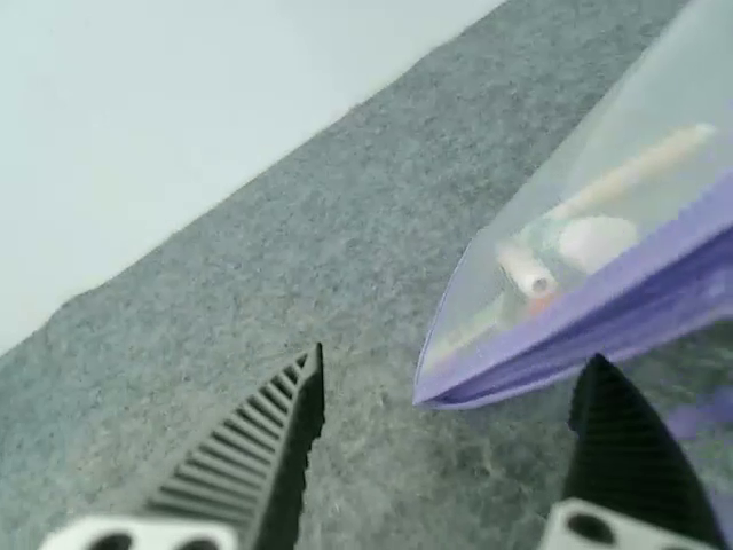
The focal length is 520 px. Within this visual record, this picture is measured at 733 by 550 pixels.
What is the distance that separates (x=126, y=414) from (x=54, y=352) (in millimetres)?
131

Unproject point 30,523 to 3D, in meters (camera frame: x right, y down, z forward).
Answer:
(-0.208, 0.154, 0.321)

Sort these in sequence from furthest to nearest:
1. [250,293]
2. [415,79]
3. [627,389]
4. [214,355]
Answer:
[415,79] → [250,293] → [214,355] → [627,389]

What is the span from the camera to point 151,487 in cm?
8.3

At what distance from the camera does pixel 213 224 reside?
476 mm

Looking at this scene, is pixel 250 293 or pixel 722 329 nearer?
pixel 722 329

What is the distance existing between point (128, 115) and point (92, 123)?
29mm

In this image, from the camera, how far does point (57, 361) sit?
0.423 meters

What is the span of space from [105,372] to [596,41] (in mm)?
469

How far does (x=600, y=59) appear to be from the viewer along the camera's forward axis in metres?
0.411

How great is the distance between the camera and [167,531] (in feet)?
0.237

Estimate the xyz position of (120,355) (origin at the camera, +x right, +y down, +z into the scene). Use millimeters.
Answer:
(-186, 61, 397)

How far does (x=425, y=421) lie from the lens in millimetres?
265

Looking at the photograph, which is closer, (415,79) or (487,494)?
(487,494)

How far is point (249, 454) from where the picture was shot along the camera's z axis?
90 millimetres

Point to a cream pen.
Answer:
(636, 166)

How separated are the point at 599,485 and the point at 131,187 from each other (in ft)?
1.510

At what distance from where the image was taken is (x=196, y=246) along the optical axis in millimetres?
460
